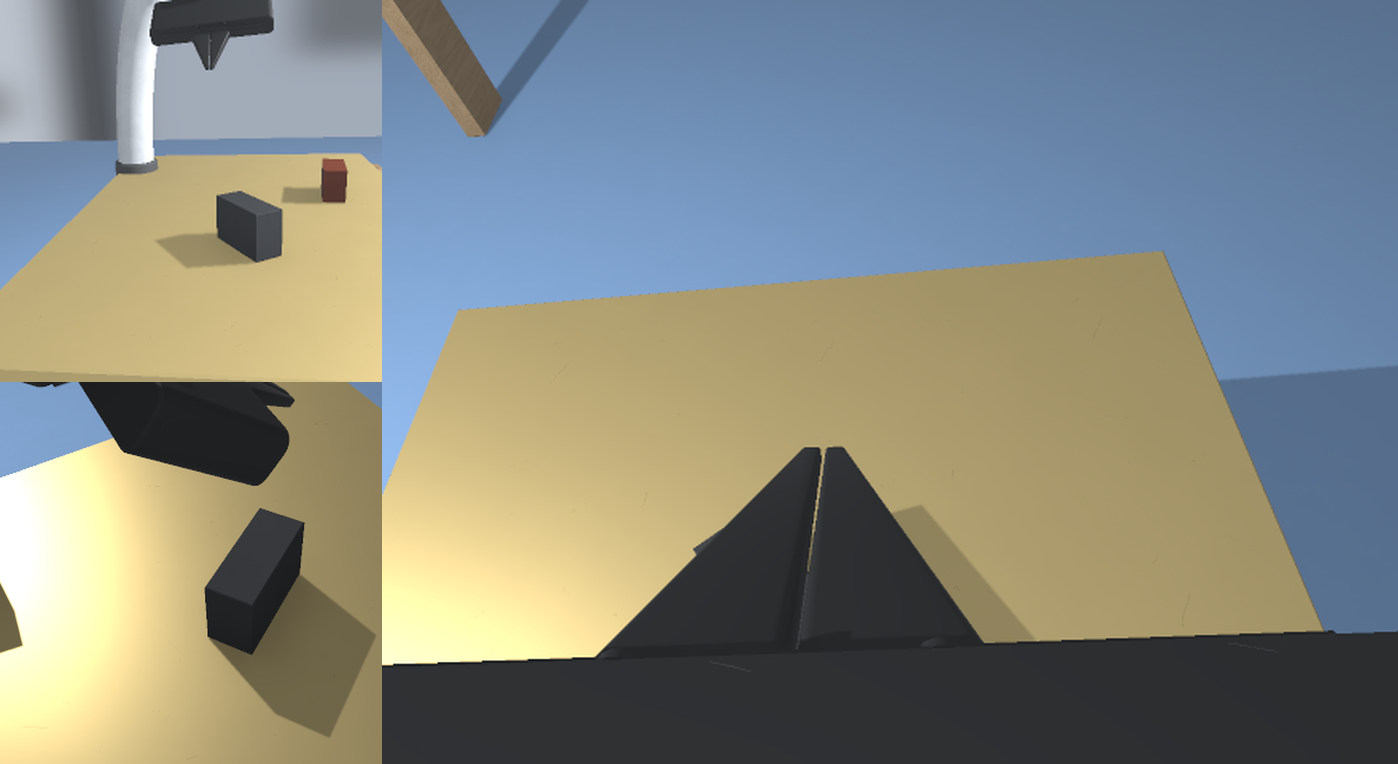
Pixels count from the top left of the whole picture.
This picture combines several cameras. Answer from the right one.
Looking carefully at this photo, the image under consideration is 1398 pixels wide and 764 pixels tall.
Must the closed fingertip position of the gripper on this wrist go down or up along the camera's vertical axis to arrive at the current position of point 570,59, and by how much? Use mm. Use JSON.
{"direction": "up", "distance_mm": 1040}

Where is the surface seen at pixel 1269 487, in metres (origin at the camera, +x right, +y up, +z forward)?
(0.666, -0.182, 1.079)

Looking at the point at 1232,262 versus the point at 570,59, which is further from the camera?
the point at 570,59

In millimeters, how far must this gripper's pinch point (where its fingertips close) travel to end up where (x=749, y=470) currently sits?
252

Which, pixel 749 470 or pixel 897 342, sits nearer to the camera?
pixel 749 470

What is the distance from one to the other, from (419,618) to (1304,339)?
1.43m

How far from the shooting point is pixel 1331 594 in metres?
0.98

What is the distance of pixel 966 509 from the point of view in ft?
1.16

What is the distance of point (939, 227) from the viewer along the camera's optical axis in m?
1.47

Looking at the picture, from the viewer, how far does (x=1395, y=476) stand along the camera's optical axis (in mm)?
1076

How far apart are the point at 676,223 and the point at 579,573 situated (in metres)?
1.33

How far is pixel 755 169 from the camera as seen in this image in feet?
5.31

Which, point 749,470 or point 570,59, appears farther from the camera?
point 570,59

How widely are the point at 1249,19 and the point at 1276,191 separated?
2.623 feet

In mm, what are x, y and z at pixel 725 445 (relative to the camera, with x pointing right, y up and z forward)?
(-102, -39, 382)

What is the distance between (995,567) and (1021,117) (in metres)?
1.61

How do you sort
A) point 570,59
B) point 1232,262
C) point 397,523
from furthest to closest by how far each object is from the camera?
point 570,59, point 1232,262, point 397,523

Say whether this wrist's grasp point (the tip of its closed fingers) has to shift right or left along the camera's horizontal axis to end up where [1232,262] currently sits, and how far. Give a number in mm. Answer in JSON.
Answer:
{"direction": "right", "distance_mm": 774}

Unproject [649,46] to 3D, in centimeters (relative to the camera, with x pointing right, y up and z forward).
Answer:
(-77.3, 107.4, 198.0)

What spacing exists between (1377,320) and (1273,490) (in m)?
0.49

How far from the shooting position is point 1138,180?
1521 millimetres

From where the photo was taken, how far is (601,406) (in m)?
0.40

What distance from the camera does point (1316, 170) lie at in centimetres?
150.7

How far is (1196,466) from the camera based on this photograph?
0.36 metres

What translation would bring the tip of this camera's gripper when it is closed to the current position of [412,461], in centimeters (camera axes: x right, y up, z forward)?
(-28.6, -3.4, 25.4)

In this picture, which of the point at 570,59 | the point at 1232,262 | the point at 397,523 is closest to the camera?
the point at 397,523

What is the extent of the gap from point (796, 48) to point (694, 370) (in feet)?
6.04
